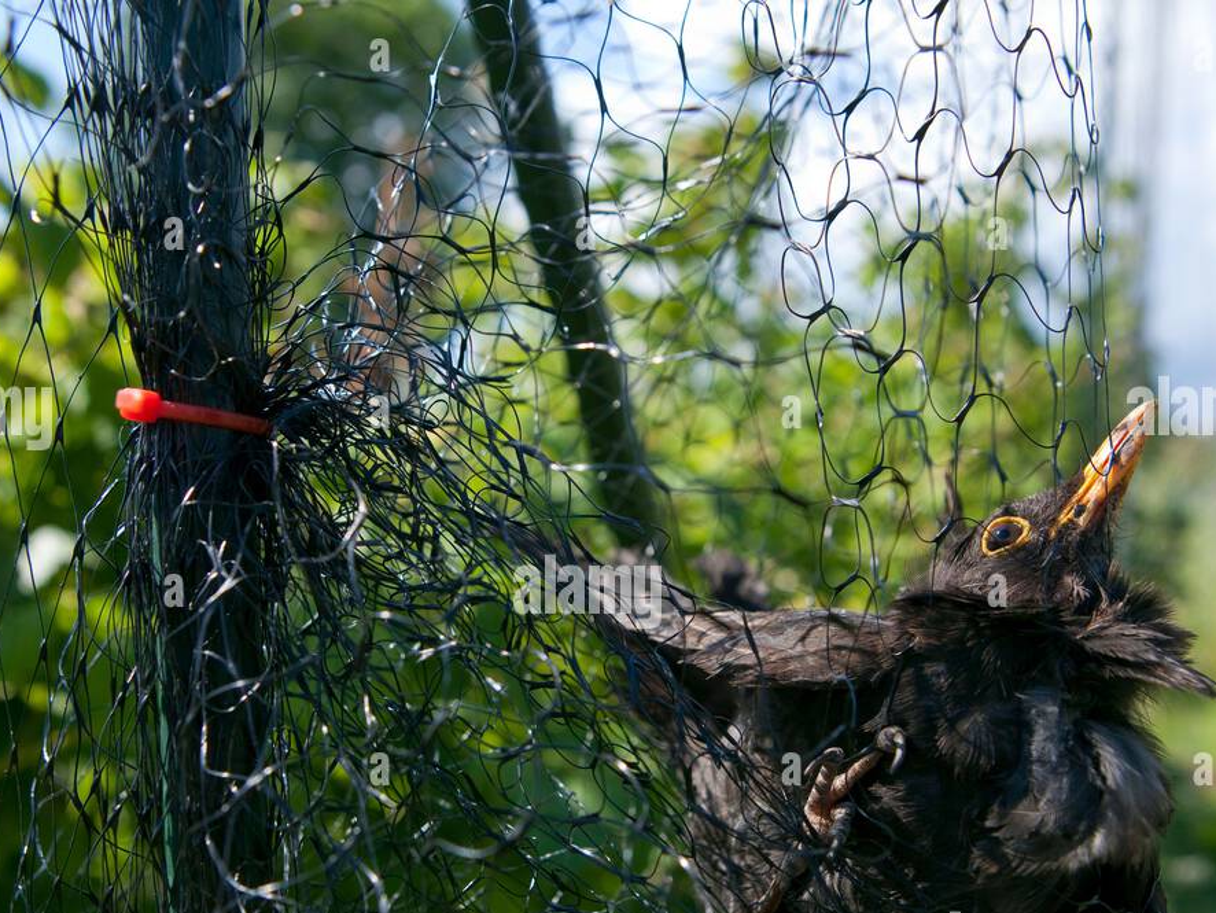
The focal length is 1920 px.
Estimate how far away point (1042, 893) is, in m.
0.377
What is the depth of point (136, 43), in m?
0.344
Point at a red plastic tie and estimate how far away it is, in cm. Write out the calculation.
Position in the image: (183, 413)
Edge pixels: (117, 401), (271, 427)
Apparent size = sqrt((271 - 117)**2 + (427 - 401)**2) = 156 px
Actual size ~ 2.8 cm
Distance from the camera = focal length * actual size / apparent size = 1920 * 2.8 / 156 = 34.5 cm
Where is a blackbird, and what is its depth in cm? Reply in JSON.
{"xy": [938, 748], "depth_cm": 38.4}
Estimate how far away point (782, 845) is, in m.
0.381
